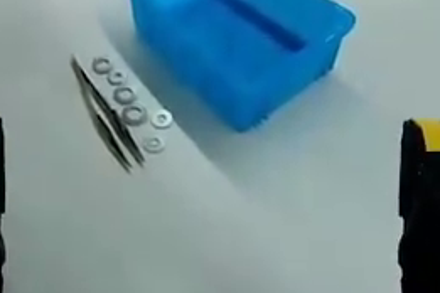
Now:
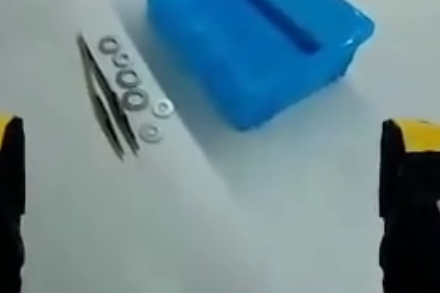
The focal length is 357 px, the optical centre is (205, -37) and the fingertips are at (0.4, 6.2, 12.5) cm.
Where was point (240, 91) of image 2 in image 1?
[234, 95]
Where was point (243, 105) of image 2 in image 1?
[239, 107]
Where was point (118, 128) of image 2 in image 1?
[122, 143]
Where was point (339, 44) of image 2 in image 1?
[323, 40]
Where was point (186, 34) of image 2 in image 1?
[176, 47]
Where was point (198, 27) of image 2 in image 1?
[187, 39]
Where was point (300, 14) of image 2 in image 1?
[283, 15]
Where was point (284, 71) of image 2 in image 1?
[273, 71]
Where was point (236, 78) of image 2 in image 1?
[230, 83]
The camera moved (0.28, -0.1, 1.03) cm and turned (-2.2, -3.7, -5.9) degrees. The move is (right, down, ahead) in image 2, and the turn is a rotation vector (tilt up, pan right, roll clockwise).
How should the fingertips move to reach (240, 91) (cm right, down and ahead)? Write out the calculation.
Match in image 1: (234, 95)
Lens distortion: small
Without the rotation = (234, 95) rotated by (2.2, 3.7, 5.9) degrees = (244, 84)
Shift in y = 84 - 91 = -7 px, too small to triangulate
Estimated depth ≈ 20.0 cm
Right of the camera ≈ 2.0 cm
Down from the camera ≈ 7.5 cm
From the fingertips = (right, down, depth) - fingertips = (2.0, 7.5, 20.0) - (0.4, 6.2, 12.5) = (1.6, 1.3, 7.5) cm
Between the fingers? no
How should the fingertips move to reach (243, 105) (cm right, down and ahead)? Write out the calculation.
Match in image 1: (239, 107)
Lens distortion: too large to triangulate
Estimated depth ≈ 20.2 cm
Right of the camera ≈ 2.3 cm
Down from the camera ≈ 8.5 cm
From the fingertips = (right, down, depth) - fingertips = (2.3, 8.5, 20.2) - (0.4, 6.2, 12.5) = (1.9, 2.3, 7.7) cm
Between the fingers? no
